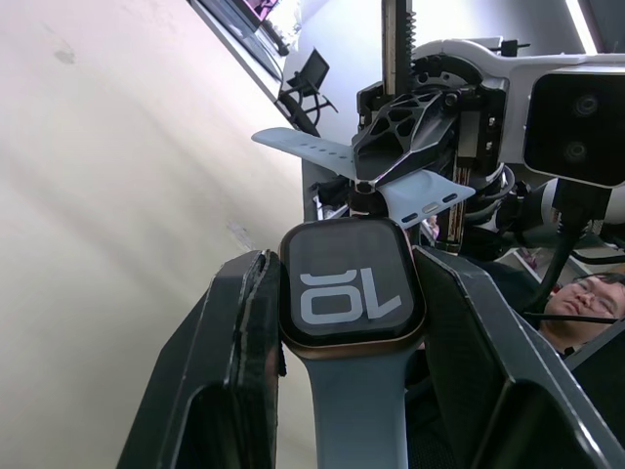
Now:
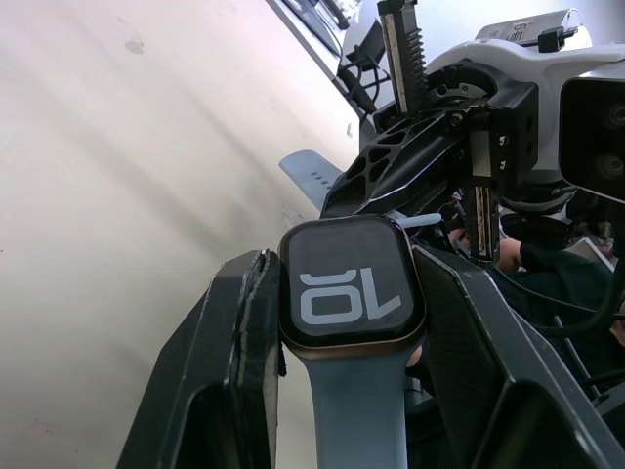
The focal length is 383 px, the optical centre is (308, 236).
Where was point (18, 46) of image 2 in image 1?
out of view
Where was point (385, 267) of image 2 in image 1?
on the gripper
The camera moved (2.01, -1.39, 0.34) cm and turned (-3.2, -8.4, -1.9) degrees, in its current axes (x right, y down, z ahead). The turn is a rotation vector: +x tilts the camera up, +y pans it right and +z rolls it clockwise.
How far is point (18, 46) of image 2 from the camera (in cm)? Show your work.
In image 1: out of view, so can't triangulate
Estimated depth ≈ 15.7 cm
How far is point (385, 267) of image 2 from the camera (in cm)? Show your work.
In image 1: it moves with the camera, so can't triangulate
Estimated depth ≈ 9.4 cm
